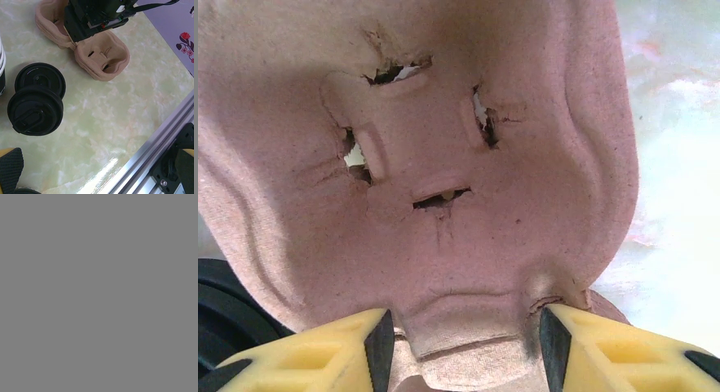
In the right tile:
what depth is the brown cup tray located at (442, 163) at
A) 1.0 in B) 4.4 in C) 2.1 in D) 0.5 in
B
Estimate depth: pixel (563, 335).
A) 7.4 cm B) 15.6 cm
A
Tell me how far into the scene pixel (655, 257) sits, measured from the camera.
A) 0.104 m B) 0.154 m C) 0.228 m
B
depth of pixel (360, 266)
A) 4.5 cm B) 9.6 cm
B
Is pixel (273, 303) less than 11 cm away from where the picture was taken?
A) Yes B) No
A
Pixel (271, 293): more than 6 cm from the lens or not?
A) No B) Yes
B
